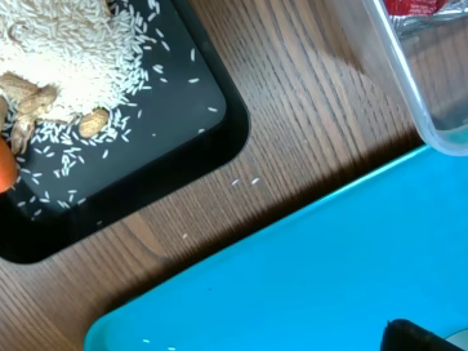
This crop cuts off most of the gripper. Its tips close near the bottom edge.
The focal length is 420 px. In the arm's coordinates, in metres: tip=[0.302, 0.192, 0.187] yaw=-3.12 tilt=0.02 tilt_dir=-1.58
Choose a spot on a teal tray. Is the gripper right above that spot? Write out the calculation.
Teal tray: at (446, 244)
Spot straight below the gripper: (182, 111)
Error right in the image ≈ 0.199 m
Error up in the image ≈ -0.097 m
Image right, in the arm's axes = (cos(yaw), sin(yaw)) = (cos(-3.12), sin(-3.12)) = (-1.000, -0.022)
Image up, in the arm's axes = (-sin(yaw), cos(yaw)) = (0.022, -1.000)
Move = error right × image right + error up × image up = 0.199 × (-1.000, -0.022) + (-0.097) × (0.022, -1.000) = (-0.201, 0.093) m
Target = tip + move = (0.302, 0.192) + (-0.201, 0.093) = (0.101, 0.285) m
Length of the move = √((-0.201)² + 0.093²) = 0.221 m
Lined up (within 0.02 m)? 0.221 ≥ 0.02, so no
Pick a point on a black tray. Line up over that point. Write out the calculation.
Black tray: at (186, 138)
Spot straight below the gripper: (182, 111)
Error right in the image ≈ 0.003 m
Error up in the image ≈ -0.018 m
Image right, in the arm's axes = (cos(yaw), sin(yaw)) = (cos(-3.12), sin(-3.12)) = (-1.000, -0.022)
Image up, in the arm's axes = (-sin(yaw), cos(yaw)) = (0.022, -1.000)
Move = error right × image right + error up × image up = 0.003 × (-1.000, -0.022) + (-0.018) × (0.022, -1.000) = (-0.003, 0.018) m
Target = tip + move = (0.302, 0.192) + (-0.003, 0.018) = (0.299, 0.210) m
Length of the move = √((-0.003)² + 0.018²) = 0.018 m
Lined up before moving (within 0.02 m)? 0.018 < 0.02, so yes
